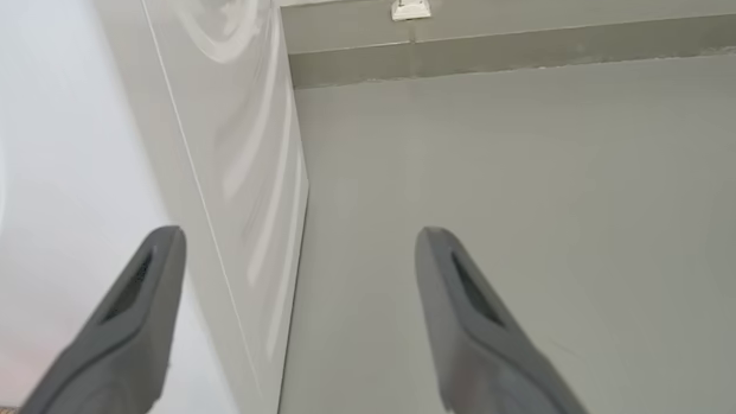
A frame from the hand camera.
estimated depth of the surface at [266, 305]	52.6cm
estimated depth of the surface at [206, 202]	36.5cm
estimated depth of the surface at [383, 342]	62.8cm
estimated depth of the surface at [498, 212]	78.5cm
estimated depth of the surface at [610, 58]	107.5cm
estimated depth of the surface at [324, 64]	108.4cm
